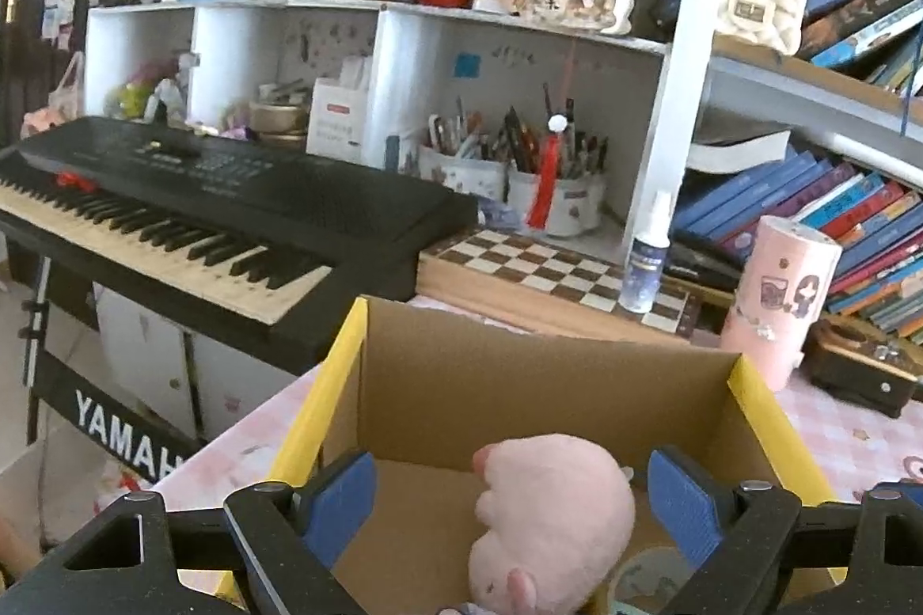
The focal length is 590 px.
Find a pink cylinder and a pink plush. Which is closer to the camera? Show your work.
Pink cylinder: at (781, 292), depth ≈ 50.8 cm
Pink plush: at (557, 506), depth ≈ 26.7 cm
Comparison: 26.7 < 50.8
Closer: pink plush
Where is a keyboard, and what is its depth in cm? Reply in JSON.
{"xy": [254, 245], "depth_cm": 60.8}
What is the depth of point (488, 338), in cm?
33.6
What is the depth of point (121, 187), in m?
0.681
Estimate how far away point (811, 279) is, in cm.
49.7
